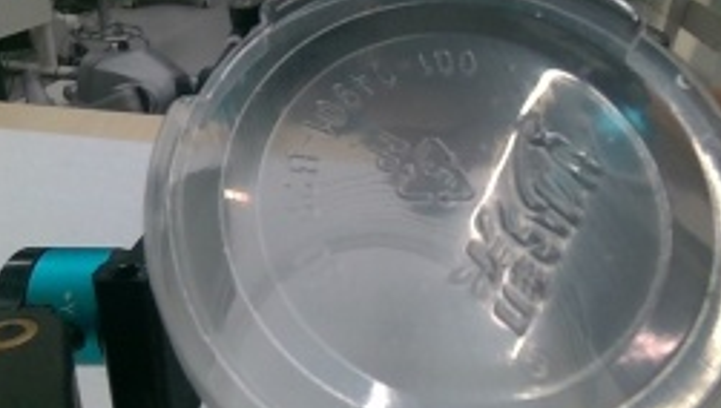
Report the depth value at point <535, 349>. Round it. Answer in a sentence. The camera is separated from point <535, 349> by 8 cm.
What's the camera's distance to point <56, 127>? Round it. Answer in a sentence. Point <56, 127> sits 62 cm from the camera.
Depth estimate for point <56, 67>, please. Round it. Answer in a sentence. Along the camera's viewing axis, point <56, 67> is 257 cm out.
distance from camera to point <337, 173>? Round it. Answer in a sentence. From the lens, point <337, 173> is about 8 cm away.
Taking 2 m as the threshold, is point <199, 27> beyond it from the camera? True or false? true
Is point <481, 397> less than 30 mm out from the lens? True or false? false
